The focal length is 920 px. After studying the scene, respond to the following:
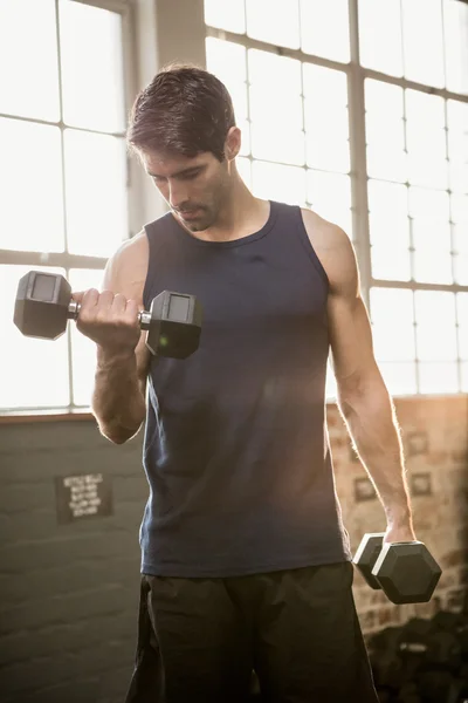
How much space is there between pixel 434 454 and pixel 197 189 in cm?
286

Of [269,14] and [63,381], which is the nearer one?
[63,381]

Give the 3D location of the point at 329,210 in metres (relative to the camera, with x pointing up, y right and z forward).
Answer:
(0.67, 0.46, 4.38)

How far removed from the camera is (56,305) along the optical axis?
57.2 inches

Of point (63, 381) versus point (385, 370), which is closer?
point (63, 381)

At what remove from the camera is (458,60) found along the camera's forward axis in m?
5.09

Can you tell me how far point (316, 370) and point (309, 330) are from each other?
0.08m

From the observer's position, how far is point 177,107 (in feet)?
5.86

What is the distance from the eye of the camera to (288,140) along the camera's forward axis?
4.22m

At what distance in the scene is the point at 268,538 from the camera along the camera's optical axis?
1728mm

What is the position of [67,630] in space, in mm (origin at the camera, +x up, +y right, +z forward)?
(-908, -542, 2984)

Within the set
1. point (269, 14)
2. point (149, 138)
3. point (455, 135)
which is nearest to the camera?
point (149, 138)

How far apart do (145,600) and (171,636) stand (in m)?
0.10

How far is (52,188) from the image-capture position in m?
3.37

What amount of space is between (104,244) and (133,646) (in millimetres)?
1470

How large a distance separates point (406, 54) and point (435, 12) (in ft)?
1.27

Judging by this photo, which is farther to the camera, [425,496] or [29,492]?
[425,496]

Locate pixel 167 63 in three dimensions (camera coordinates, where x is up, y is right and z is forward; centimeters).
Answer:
(110, -25, 350)

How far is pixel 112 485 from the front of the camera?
10.3ft

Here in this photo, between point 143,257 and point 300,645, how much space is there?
807mm

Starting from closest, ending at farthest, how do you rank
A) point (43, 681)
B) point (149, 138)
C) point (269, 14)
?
point (149, 138), point (43, 681), point (269, 14)

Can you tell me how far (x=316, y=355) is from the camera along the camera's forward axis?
5.90 feet

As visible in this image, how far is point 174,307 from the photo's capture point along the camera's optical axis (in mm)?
1488
